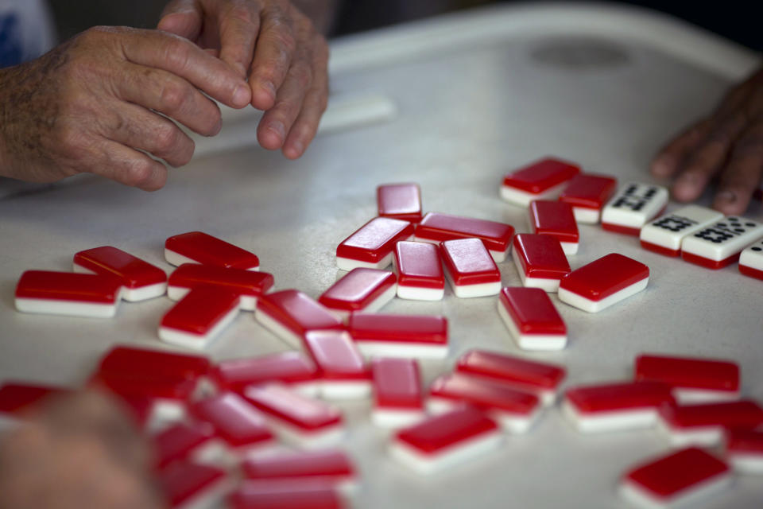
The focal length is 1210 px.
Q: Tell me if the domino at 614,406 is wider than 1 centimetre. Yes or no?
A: Yes
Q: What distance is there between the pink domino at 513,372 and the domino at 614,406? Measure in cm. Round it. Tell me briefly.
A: approx 5 centimetres
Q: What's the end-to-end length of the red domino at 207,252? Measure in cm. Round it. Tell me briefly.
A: Roughly 5 centimetres at its longest.
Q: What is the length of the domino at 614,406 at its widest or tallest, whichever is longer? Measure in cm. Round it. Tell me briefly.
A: 5 centimetres, roughly.
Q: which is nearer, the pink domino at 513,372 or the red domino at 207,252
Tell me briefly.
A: Looks like the pink domino.
